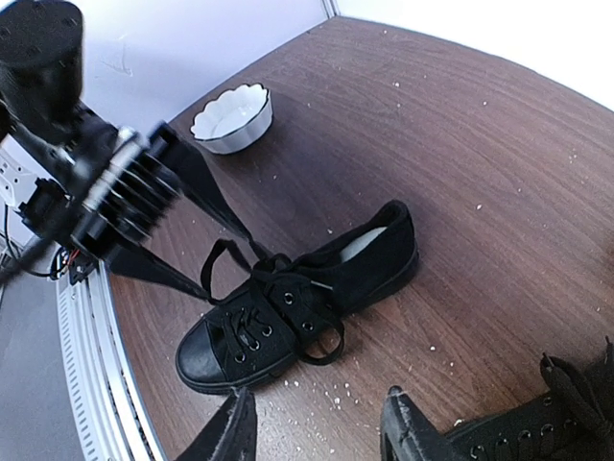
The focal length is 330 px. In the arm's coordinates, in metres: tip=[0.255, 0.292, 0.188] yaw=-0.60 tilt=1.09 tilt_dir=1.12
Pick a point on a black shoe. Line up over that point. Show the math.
Black shoe: at (259, 330)
Where the gripper would land: (380, 422)
Offset right in the picture ~ -0.086 m
Offset up in the picture ~ 0.077 m
Picture right, in the arm's axes = (cos(yaw), sin(yaw)) = (cos(-0.60), sin(-0.60)) = (0.825, -0.565)
Picture up, in the arm's axes = (-sin(yaw), cos(yaw)) = (0.565, 0.825)
Move = offset right * picture right + offset up * picture up = -0.086 * (0.825, -0.565) + 0.077 * (0.565, 0.825) = (-0.027, 0.112) m
Target = tip + move = (0.255, 0.292) + (-0.027, 0.112) = (0.228, 0.404) m
Distance to move = sqrt((-0.027)**2 + 0.112**2) = 0.115 m
Lined up already (within 0.02 m)? 0.115 >= 0.02, so no
